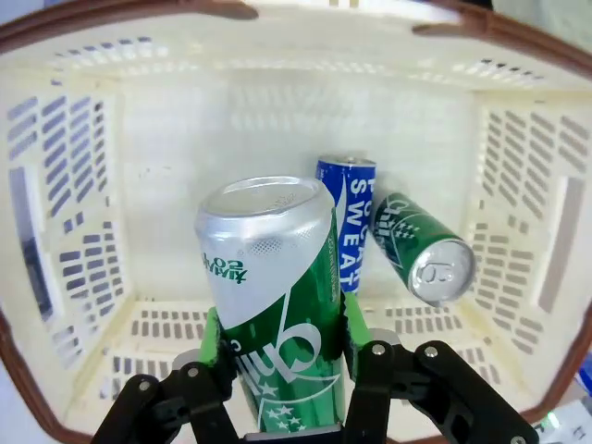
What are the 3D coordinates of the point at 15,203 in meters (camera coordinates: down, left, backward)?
(-0.014, 0.170, -0.152)

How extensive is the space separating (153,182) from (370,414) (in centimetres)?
29.8

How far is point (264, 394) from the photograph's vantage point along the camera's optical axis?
0.406ft

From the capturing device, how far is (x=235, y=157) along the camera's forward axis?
0.307 meters

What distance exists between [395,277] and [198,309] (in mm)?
215

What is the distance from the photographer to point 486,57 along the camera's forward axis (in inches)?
5.44

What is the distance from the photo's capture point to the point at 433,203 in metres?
0.327

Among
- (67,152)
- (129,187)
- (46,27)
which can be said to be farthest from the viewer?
(129,187)

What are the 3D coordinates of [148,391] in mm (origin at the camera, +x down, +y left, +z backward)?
(53, 48, -93)

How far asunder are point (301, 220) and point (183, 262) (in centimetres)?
26.7

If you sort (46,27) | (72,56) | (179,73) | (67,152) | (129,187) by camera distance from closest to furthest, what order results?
(46,27) < (72,56) < (67,152) < (179,73) < (129,187)

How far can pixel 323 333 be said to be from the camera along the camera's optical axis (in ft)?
0.392

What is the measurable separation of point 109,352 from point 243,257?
0.238 m

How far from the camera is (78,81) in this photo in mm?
208

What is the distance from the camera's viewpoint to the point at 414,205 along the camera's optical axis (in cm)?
26.8

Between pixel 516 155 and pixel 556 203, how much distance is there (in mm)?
64

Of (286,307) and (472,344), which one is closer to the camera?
(286,307)

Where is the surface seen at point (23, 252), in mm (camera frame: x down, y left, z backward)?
(16, 171, -161)

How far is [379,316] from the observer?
33.0 centimetres

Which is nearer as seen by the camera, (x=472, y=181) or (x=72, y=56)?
(x=72, y=56)

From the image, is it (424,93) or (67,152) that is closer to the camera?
(67,152)

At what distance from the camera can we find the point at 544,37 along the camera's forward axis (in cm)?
9.8

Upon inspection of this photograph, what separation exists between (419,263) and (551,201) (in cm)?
12.1
